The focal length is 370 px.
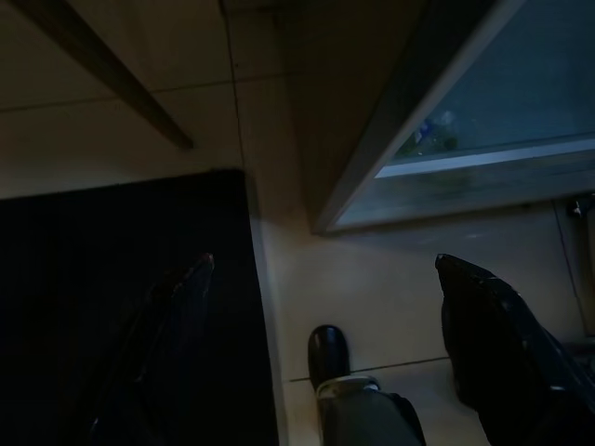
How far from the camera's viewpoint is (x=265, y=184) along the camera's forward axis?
68.7 cm

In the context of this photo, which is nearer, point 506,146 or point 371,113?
point 371,113

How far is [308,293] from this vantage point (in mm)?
664

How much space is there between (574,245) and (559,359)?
78.2 centimetres

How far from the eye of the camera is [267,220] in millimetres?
678

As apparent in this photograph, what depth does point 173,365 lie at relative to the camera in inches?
3.08

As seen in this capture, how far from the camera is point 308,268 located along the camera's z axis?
66.9cm

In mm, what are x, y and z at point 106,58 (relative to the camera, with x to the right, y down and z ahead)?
(-238, -204, 453)

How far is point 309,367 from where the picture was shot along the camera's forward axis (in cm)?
64.5

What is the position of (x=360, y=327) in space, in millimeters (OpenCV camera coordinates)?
(108, 184, 658)

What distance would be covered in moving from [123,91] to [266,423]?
564 millimetres

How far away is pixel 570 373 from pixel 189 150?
0.69 m

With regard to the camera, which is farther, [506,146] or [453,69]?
[506,146]

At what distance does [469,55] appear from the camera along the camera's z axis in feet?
0.47

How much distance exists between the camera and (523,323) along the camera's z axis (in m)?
0.07

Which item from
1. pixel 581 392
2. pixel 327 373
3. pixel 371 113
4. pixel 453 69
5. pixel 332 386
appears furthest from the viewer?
pixel 327 373

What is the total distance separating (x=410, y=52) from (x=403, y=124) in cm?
6.3

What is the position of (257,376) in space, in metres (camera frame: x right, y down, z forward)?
(-0.071, 0.264, 0.637)

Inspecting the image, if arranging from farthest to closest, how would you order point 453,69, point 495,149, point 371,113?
point 495,149 → point 371,113 → point 453,69

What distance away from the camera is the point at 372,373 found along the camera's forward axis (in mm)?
646

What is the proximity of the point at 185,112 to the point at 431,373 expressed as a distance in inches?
25.79

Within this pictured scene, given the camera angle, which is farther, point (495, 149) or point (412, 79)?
point (495, 149)

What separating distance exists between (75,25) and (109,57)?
54 mm
